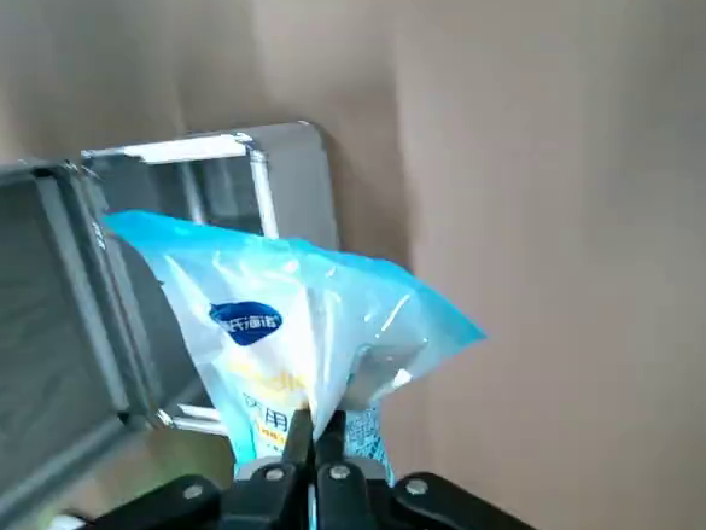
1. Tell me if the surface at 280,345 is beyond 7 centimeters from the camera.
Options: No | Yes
Yes
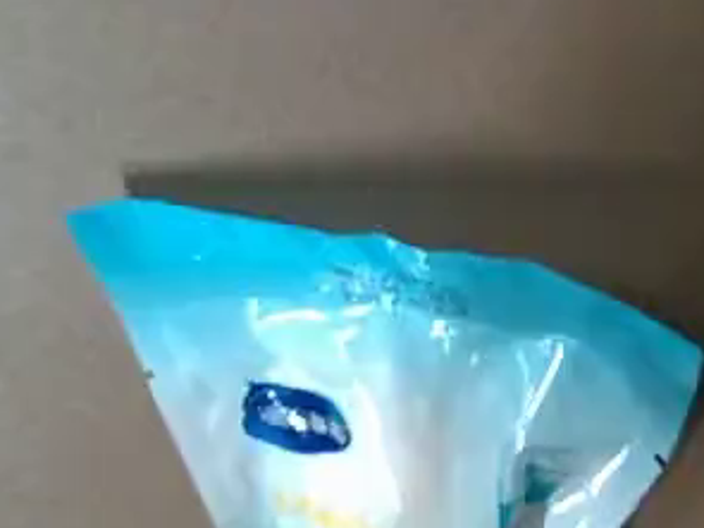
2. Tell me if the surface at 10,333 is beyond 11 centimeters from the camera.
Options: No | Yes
Yes
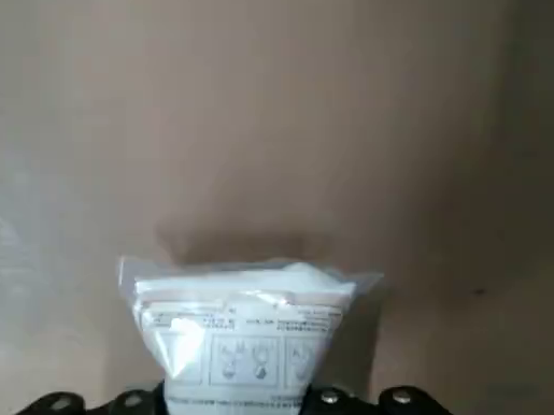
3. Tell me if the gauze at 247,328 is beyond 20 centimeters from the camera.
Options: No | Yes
No
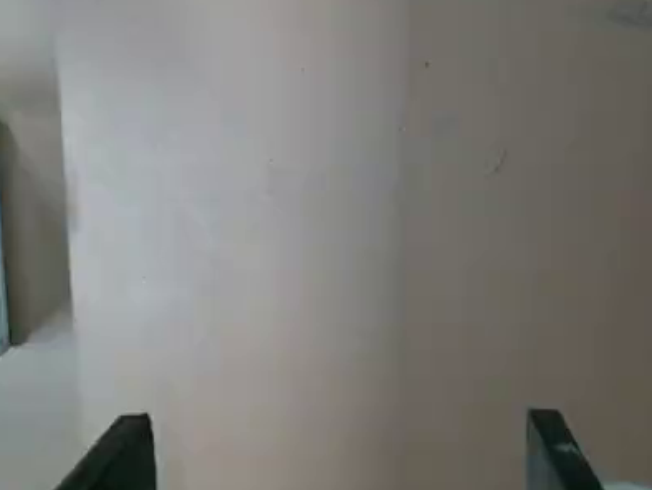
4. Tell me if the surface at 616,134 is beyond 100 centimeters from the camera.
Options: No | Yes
No
